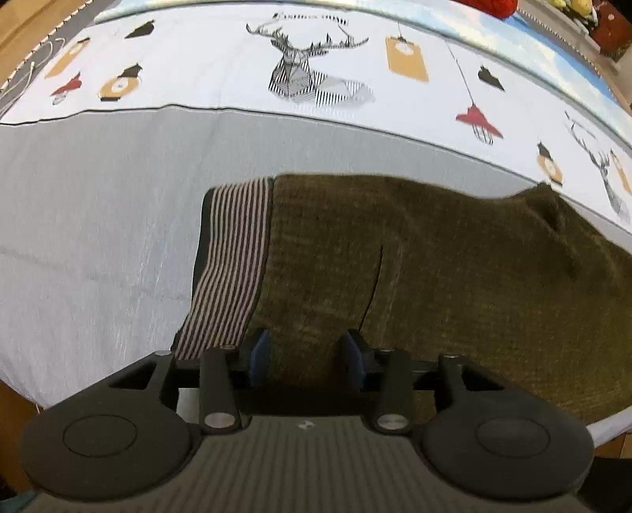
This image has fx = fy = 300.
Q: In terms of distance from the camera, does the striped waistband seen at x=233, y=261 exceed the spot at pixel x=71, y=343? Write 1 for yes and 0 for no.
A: 0
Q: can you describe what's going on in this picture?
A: a black two-fingered gripper is positioned over an olive-brown piece of clothing with a striped band at one end. the garment is lying on a grey surface, with a white cloth printed with deer and lantern-like shapes behind it.
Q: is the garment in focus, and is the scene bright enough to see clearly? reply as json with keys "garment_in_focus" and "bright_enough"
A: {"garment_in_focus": true, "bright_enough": true}
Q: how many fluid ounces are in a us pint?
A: 16 fluid ounces
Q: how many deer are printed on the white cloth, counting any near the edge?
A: there are two deer printed on it.
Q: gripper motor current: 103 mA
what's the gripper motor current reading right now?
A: 103 mA
